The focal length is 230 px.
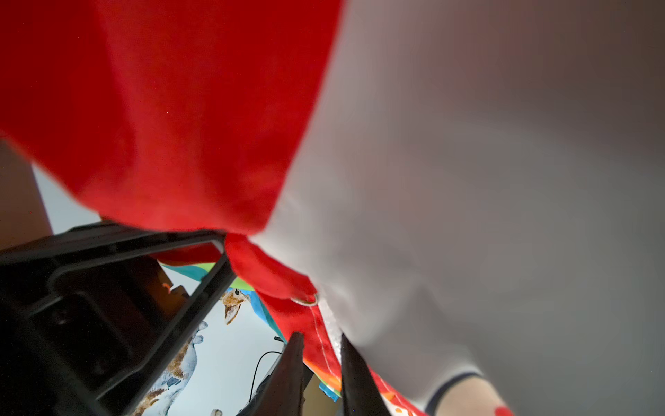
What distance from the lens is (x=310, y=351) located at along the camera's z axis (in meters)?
0.124

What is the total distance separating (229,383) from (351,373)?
872mm

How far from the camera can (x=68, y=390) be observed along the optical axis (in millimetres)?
70

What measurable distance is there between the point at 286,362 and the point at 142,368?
45 mm

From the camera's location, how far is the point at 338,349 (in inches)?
4.48

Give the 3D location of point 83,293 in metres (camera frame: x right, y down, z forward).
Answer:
(-0.070, 0.022, 0.068)

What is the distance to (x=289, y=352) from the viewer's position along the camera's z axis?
8.0cm

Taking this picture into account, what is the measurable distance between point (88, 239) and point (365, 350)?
0.091 meters

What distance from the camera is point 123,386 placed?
70 millimetres

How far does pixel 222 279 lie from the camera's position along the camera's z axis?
3.39 inches

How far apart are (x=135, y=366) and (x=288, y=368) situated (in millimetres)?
46

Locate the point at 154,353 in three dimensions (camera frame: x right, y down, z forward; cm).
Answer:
(-5.4, 4.3, 7.5)

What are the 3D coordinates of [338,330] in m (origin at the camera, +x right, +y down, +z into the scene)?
(0.007, 0.049, 0.103)

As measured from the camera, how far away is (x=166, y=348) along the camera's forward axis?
3.09 inches

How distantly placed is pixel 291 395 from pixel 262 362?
905mm

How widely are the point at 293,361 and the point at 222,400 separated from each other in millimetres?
883

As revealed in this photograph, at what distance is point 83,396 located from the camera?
0.227 feet

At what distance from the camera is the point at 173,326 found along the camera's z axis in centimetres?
8.6
